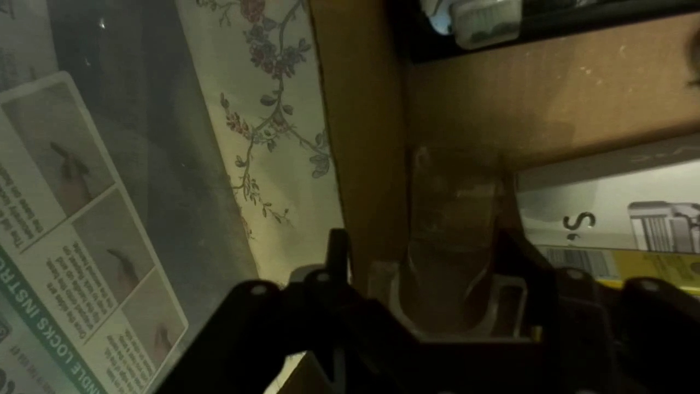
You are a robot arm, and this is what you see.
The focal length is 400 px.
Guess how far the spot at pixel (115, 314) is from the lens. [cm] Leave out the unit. 19.1
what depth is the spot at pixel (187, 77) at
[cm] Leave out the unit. 23.6
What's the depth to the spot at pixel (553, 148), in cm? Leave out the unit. 20.8
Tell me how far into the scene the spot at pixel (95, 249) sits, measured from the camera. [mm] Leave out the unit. 179
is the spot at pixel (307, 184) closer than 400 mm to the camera yes
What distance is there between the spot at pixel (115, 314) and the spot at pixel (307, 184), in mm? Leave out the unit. 126
